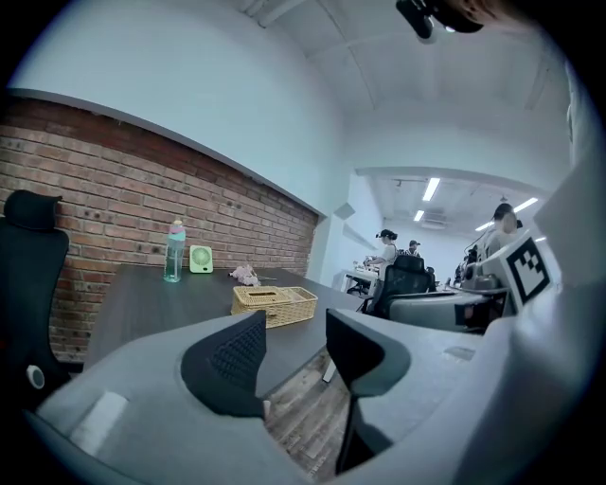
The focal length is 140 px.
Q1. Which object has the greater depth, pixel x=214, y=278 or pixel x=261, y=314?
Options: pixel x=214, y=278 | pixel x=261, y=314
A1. pixel x=214, y=278

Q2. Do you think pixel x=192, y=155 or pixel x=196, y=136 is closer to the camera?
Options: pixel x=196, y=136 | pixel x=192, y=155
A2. pixel x=196, y=136

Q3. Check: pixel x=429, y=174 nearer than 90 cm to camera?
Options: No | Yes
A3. No

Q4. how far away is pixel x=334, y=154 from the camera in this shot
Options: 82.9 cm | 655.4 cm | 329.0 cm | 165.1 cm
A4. 165.1 cm

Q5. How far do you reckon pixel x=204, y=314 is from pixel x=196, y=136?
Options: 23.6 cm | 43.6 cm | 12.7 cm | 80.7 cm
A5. 80.7 cm

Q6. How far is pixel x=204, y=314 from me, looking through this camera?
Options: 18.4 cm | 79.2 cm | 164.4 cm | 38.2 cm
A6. 38.2 cm

